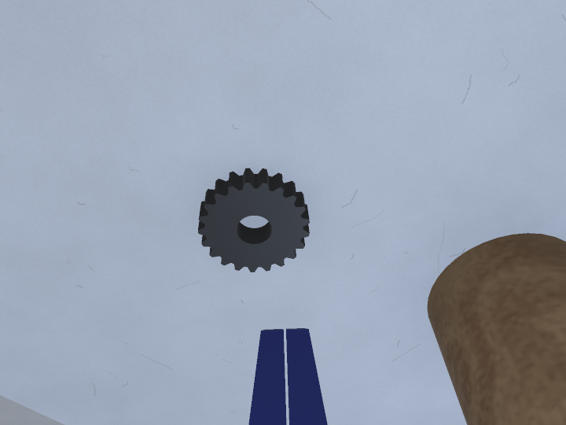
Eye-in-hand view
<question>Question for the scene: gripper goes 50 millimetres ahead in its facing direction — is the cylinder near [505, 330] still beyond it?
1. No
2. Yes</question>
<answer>1. No</answer>
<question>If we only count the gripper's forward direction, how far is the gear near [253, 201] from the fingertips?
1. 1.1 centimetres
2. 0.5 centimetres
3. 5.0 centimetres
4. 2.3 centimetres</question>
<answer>3. 5.0 centimetres</answer>
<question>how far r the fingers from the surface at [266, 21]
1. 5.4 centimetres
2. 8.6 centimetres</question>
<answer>2. 8.6 centimetres</answer>
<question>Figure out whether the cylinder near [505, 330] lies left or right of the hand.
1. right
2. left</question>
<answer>1. right</answer>
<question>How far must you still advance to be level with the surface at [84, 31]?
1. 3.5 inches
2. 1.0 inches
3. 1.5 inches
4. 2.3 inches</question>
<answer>4. 2.3 inches</answer>
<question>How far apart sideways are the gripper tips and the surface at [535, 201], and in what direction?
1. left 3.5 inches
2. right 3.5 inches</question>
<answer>2. right 3.5 inches</answer>
